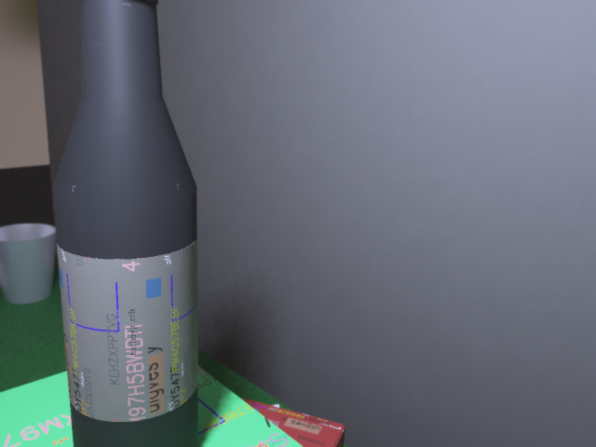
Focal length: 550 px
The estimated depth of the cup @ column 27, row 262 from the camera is 0.61m.
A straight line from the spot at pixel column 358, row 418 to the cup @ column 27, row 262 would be 0.40m long.
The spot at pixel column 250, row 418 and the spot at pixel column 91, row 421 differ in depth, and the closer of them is the spot at pixel column 91, row 421.
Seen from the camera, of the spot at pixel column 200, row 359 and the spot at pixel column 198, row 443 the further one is the spot at pixel column 200, row 359.
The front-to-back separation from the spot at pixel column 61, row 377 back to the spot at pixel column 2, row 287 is 0.29m.
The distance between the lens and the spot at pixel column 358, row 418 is 0.50m.
